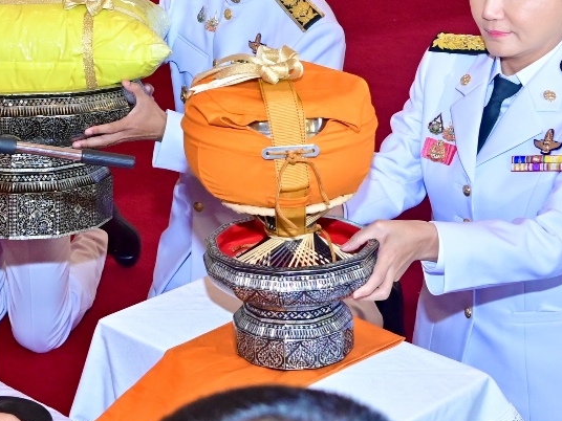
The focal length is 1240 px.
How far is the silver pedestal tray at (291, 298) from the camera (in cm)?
202.9
